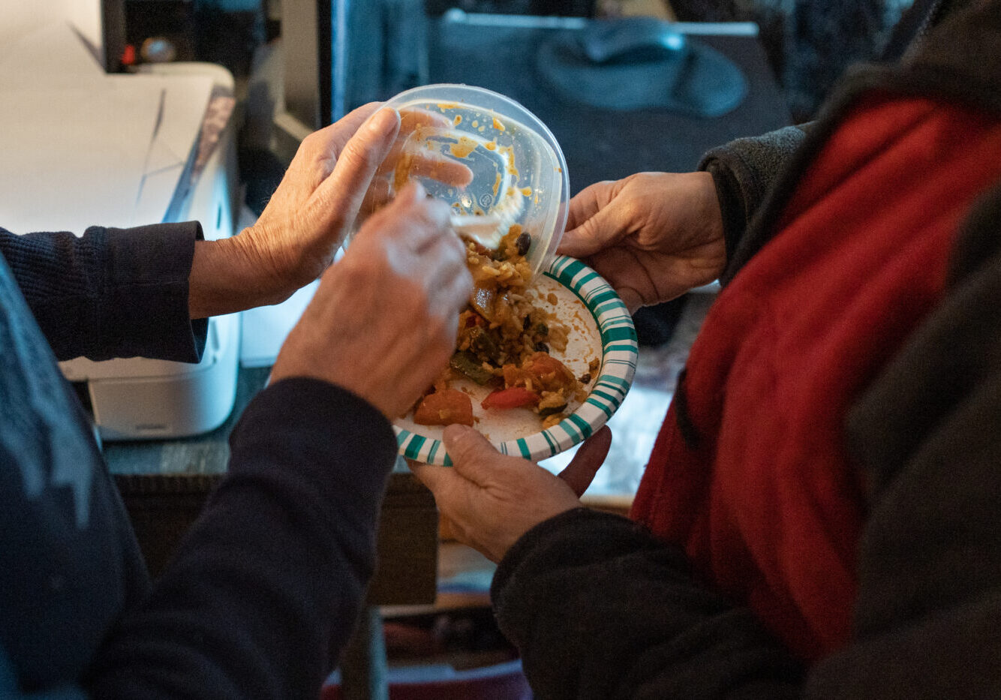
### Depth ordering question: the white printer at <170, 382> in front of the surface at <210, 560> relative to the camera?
no

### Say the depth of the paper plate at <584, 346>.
0.833 m

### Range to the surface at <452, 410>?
0.748 m

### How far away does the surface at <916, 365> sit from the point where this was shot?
0.464 m

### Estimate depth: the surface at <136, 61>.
1.007 m

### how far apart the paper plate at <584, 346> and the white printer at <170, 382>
0.332 m

